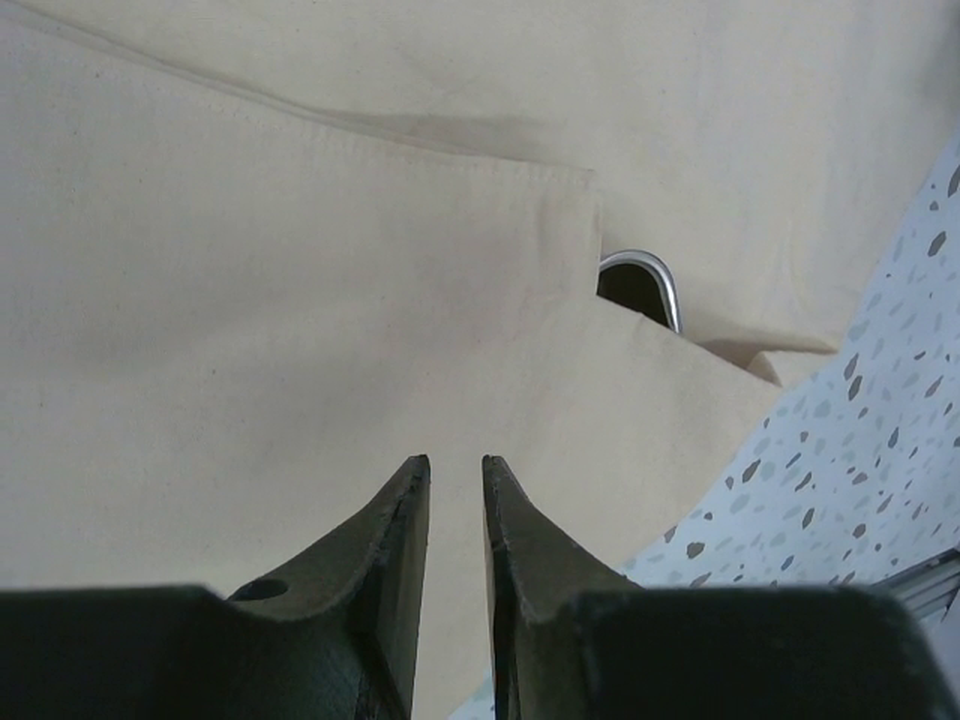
Depth estimate for the steel tray at pixel x=648, y=279, please. 238 mm
I'm wondering whether the steel tray at pixel x=648, y=279 is less wide than 10 mm. True or false? false
